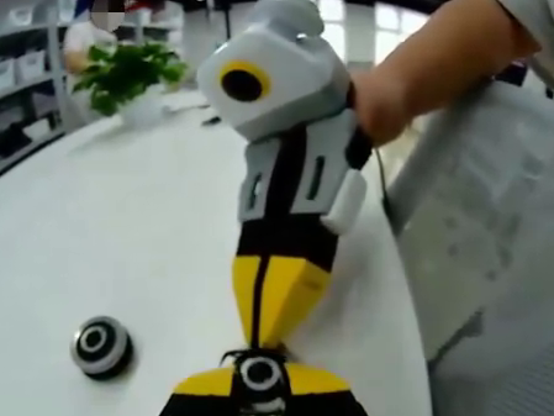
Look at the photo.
Q1. the depth at point (131,216)? Reply in plain English.
A1. Maybe 26.8 cm.

Q2. At which pixel can you see a metal wheel, and how far away, in centimetres? Not visible? Then just say "None".
A2. (262,377), 11.0 cm

Q3. Looking at this photo, what's the depth of point (80,135)? Reply in plain English.
A3. The depth is 82.7 cm.

